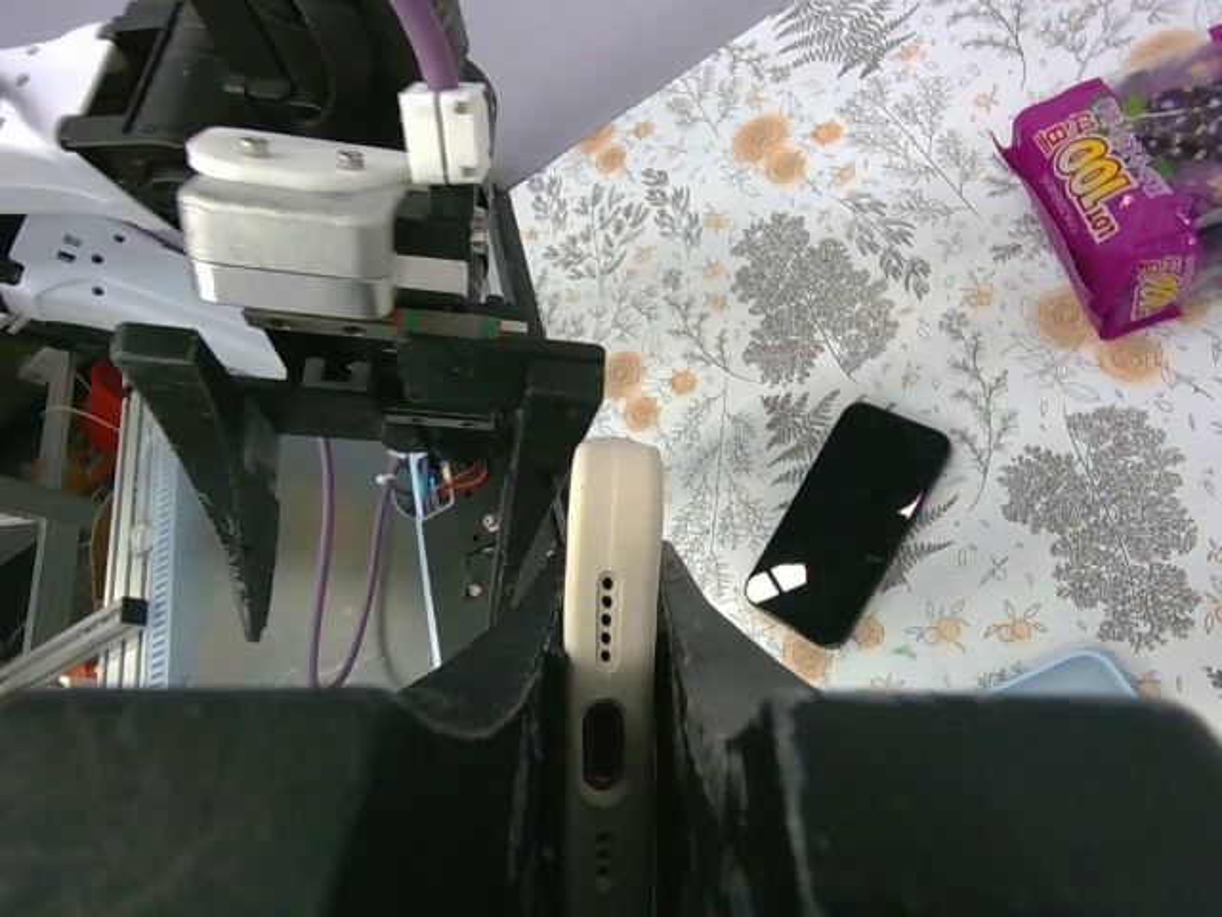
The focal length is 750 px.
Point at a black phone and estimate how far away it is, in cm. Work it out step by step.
Location: (825, 562)
Edges: (788, 625), (905, 419)
Span in pixels = sqrt((905 - 788)^2 + (625 - 419)^2) = 237 px
True span ≈ 14.5 cm
Distance from the camera = focal length * true span / span in pixels = 750 * 14.5 / 237 = 45.9 cm
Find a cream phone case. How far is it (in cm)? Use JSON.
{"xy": [613, 564], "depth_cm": 10.1}
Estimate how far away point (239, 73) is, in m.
0.226
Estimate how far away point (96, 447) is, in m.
2.410
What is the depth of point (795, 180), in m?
0.565
